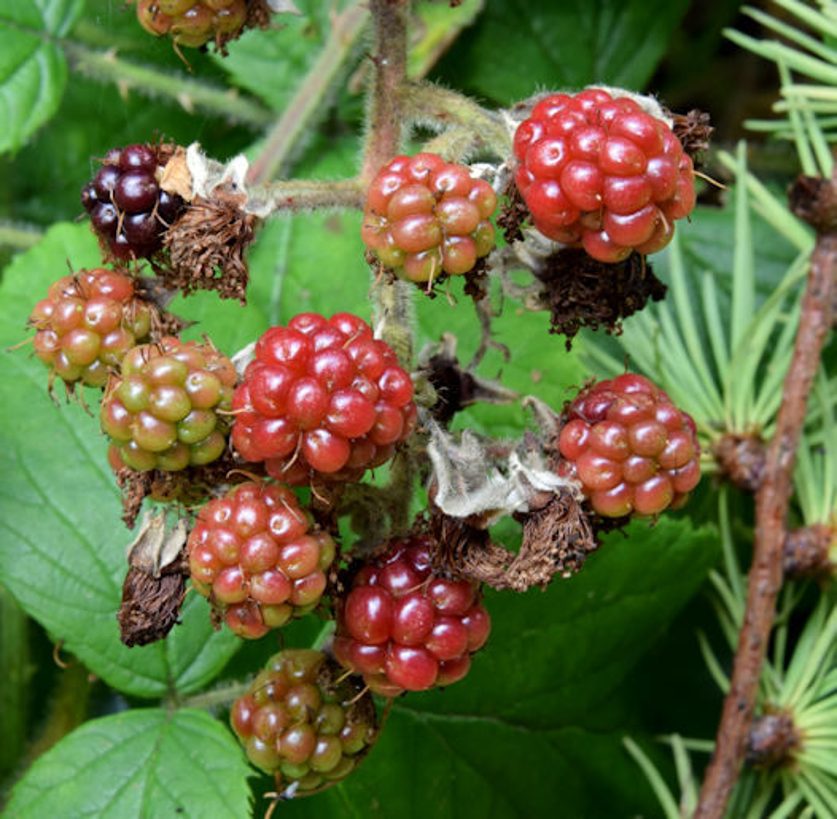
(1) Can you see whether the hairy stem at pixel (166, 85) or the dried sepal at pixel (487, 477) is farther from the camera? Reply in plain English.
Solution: Between the dried sepal at pixel (487, 477) and the hairy stem at pixel (166, 85), the one that lies farther from the camera is the hairy stem.
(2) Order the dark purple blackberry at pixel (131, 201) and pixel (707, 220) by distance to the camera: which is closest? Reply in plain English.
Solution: Checking the dark purple blackberry at pixel (131, 201) against pixel (707, 220), the one with less depth is the dark purple blackberry at pixel (131, 201).
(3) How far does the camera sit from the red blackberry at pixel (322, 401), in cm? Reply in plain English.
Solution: The camera sees the red blackberry at pixel (322, 401) at a depth of 12.6 cm.
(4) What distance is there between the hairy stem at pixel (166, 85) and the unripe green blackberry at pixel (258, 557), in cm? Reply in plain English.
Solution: A straight line from the hairy stem at pixel (166, 85) to the unripe green blackberry at pixel (258, 557) would be 8.9 cm long.
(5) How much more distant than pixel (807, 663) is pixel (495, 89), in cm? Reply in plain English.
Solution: Measured from the camera, pixel (495, 89) sits behind pixel (807, 663) by 3.3 cm.
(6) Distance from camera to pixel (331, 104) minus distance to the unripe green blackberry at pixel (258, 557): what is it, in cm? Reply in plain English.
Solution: Behind the unripe green blackberry at pixel (258, 557), at a greater camera distance, sits pixel (331, 104), by 6.9 cm.
